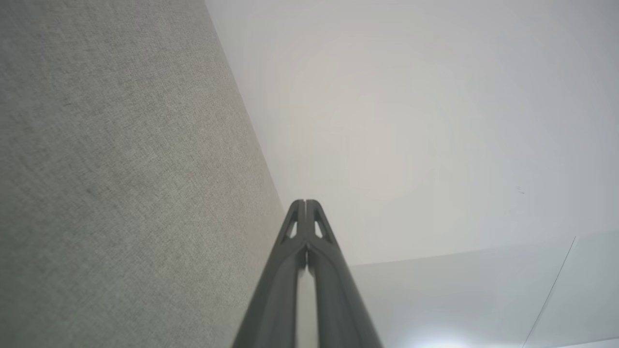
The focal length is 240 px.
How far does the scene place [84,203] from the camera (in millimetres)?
128

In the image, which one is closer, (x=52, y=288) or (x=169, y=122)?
(x=52, y=288)

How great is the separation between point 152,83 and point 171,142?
0.169ft

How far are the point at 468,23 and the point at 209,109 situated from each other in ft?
1.464

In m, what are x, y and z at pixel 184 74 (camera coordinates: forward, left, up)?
(0.239, 0.127, 0.092)

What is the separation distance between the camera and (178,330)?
0.171 meters

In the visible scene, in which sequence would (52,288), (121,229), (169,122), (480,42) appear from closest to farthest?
(52,288), (121,229), (169,122), (480,42)

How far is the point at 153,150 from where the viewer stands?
0.593 feet

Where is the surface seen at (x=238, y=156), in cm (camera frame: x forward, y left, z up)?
(31.6, 9.4, 0.9)

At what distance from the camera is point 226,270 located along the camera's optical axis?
23.8 centimetres

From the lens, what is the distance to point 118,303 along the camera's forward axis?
0.134 m

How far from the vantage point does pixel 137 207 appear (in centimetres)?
15.8

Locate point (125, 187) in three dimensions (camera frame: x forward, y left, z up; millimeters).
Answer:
(152, 121, -16)

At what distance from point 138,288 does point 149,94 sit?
14.5 cm

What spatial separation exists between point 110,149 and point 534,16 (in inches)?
23.77

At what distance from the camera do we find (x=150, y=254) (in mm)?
160

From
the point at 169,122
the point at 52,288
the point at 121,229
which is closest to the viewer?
the point at 52,288

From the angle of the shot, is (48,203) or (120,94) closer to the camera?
(48,203)

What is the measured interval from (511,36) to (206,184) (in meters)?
0.536

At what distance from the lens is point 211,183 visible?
243 millimetres

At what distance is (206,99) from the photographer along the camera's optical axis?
270 millimetres

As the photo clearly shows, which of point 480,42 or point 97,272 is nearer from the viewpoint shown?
point 97,272

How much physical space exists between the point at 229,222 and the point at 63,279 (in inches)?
6.03
